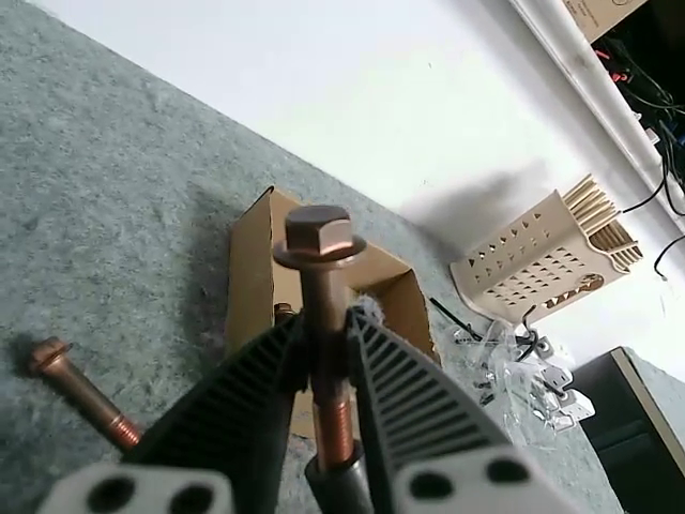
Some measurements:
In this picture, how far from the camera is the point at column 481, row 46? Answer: 451 mm
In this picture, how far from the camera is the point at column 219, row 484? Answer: 74 mm
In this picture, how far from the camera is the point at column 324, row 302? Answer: 106 mm
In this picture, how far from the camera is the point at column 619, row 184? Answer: 632 mm
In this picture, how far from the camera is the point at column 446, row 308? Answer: 540 mm
